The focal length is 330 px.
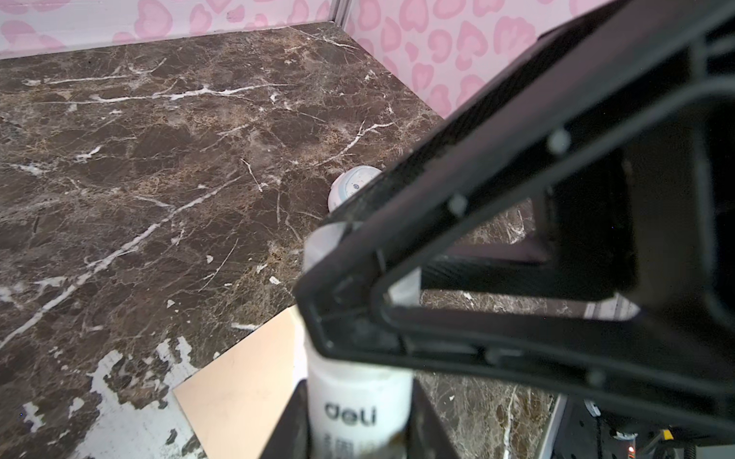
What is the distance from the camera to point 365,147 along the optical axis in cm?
51.2

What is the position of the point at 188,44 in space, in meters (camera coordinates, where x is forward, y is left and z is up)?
(0.494, 0.285, 0.277)

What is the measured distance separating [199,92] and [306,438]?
48.9 cm

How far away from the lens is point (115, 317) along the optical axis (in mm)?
272

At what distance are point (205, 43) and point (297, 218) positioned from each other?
1.134 feet

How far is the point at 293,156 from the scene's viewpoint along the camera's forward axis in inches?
17.51

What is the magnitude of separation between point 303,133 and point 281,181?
0.10 meters

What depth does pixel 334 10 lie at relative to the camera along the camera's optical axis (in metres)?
0.72

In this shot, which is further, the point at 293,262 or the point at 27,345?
the point at 293,262

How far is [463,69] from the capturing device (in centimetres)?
64.7

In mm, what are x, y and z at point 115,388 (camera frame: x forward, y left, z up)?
(249, 193, -113)

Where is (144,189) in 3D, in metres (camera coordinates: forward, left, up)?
(0.341, 0.241, 0.041)

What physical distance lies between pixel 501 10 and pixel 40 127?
0.69 metres

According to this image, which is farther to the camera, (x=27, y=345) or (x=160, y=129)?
(x=160, y=129)

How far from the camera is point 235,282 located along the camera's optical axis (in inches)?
12.78

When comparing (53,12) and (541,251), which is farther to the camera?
(53,12)

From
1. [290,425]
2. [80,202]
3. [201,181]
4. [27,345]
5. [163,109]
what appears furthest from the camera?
[163,109]

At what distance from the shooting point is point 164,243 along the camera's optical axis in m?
0.32

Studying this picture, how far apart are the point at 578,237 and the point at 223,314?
29.8cm

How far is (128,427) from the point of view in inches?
9.46

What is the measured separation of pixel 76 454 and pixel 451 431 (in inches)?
11.87

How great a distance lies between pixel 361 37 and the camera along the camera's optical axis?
75.3cm

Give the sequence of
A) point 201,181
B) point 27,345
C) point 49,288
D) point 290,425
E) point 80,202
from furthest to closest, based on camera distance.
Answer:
point 201,181 → point 80,202 → point 49,288 → point 27,345 → point 290,425
